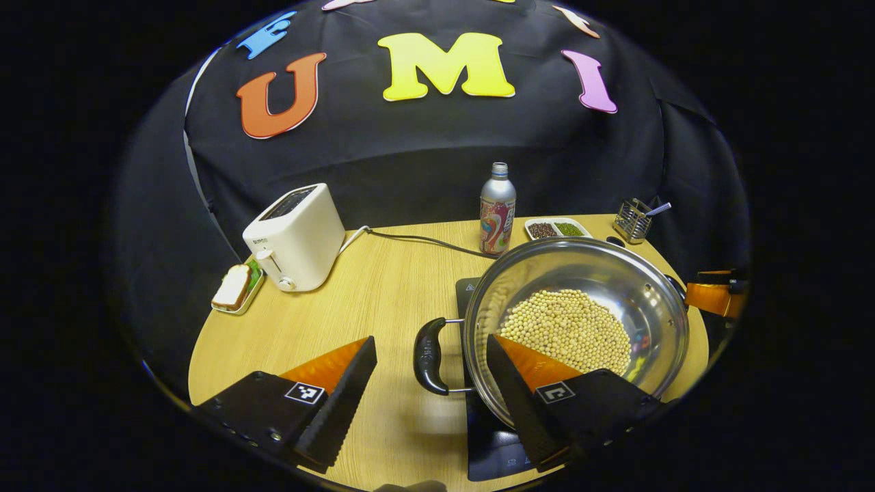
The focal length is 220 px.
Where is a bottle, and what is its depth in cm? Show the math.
Pixel: (497, 213)
Edges: (480, 209), (515, 209)
Size in the image = 515 - 480 = 35 px
Actual size: about 6.0 cm
Distance from the camera = focal length * actual size / size in the image = 220 * 6.0 / 35 = 37.7 cm
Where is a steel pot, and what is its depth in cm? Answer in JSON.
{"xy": [614, 286], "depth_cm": 21.7}
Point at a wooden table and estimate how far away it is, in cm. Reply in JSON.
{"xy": [383, 286], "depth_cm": 37.6}
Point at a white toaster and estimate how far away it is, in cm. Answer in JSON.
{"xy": [296, 236], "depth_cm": 30.8}
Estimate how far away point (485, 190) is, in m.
0.348
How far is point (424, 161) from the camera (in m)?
0.524
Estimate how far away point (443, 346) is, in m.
0.271
